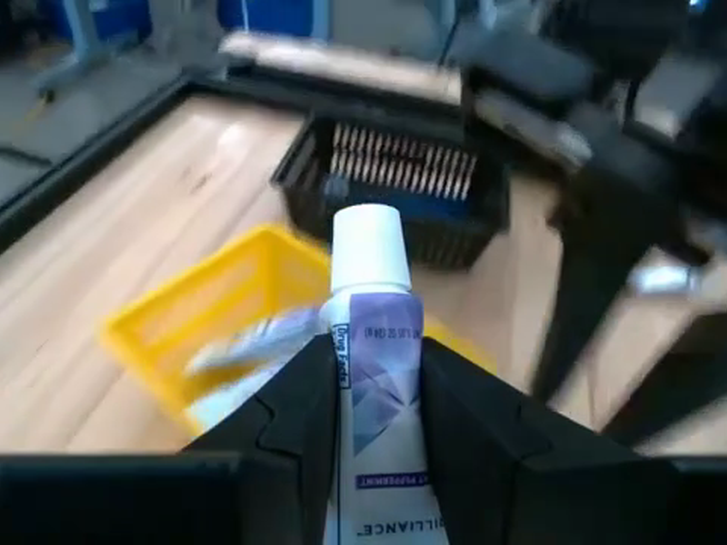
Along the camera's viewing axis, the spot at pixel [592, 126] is 15.4 cm out.
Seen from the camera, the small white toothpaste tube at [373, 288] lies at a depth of 9.7 cm.
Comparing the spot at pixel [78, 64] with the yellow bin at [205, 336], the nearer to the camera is the yellow bin at [205, 336].
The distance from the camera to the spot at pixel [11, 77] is 217.7 cm.
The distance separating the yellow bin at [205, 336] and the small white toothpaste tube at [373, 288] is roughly 19.0 cm.
